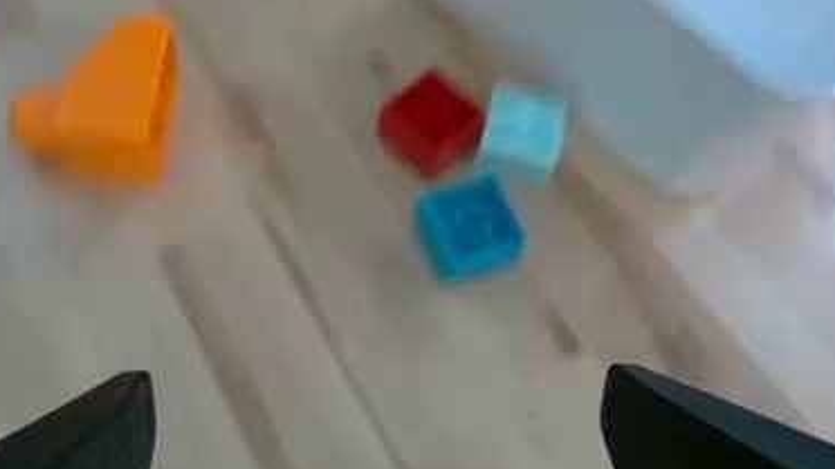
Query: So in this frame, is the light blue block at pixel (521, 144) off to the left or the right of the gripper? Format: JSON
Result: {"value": "right"}
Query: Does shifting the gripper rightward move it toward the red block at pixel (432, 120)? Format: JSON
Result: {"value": true}
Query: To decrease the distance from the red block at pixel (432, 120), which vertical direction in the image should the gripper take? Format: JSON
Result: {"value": "up"}
